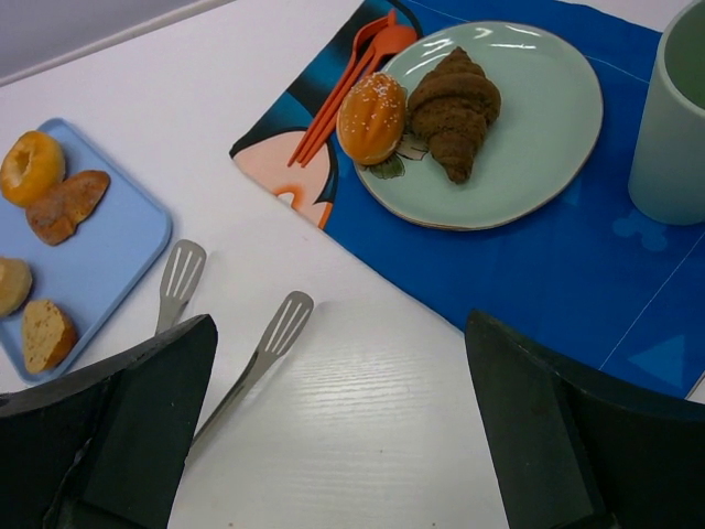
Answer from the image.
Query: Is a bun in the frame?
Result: yes
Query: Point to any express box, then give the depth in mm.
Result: I can't see the express box here.
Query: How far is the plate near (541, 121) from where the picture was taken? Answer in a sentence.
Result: I'd say 340 mm.
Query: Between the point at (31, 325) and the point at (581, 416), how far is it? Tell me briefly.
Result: Looks like 518 mm.
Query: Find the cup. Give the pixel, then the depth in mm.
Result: (671, 121), 216 mm
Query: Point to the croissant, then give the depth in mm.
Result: (452, 106), 326 mm
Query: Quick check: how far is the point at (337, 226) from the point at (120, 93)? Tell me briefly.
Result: About 383 mm.
